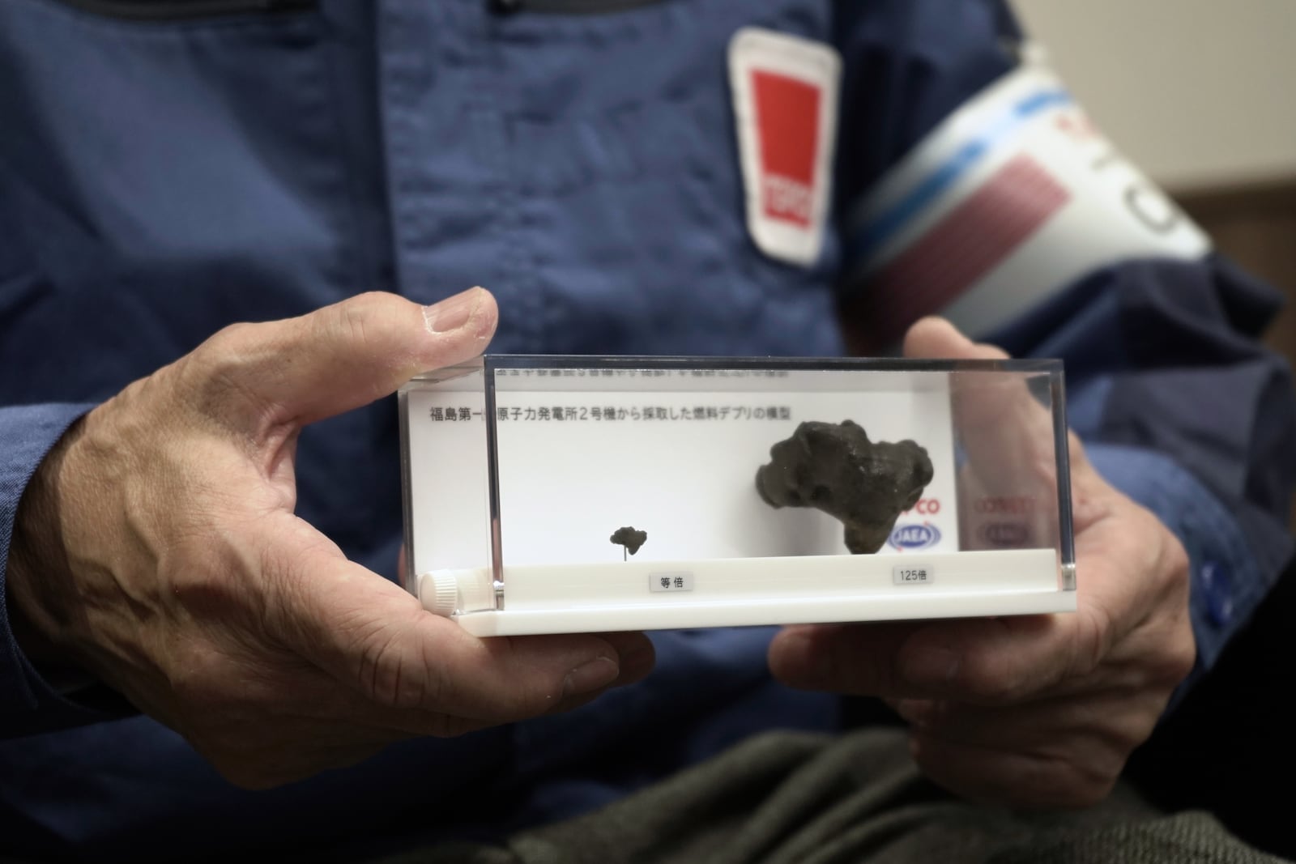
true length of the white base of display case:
125 millimeters
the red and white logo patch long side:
72 millimeters
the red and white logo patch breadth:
30 millimeters
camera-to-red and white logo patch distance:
491 millimeters
